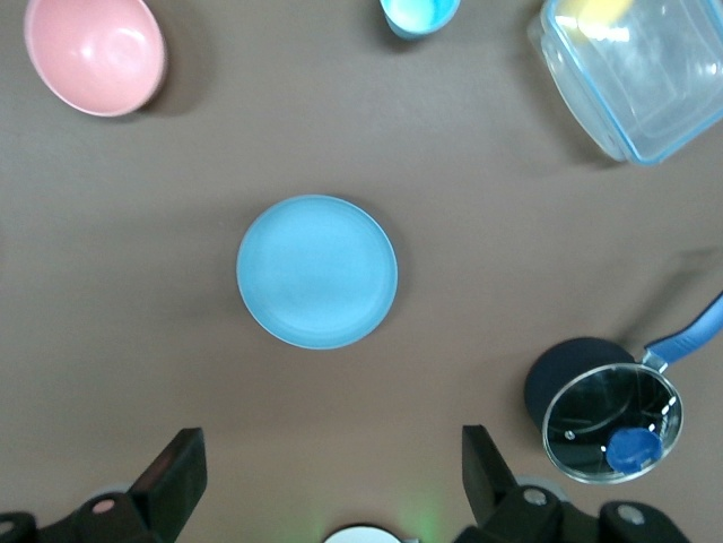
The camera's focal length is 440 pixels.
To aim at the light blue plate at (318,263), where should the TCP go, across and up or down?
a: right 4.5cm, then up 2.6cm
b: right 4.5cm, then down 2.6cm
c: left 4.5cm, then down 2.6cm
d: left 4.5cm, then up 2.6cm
d
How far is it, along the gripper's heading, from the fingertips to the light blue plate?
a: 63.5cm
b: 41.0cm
b
